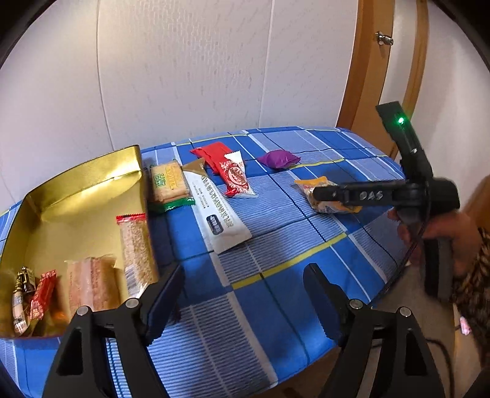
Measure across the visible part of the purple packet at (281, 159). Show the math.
Real span ≈ 6.7 cm
Endpoints: (260, 164), (297, 156)
Span in the image = sqrt((297 - 260)^2 + (164 - 156)^2) = 38 px
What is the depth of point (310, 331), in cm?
14.4
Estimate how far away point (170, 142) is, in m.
0.380
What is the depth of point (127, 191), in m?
0.259
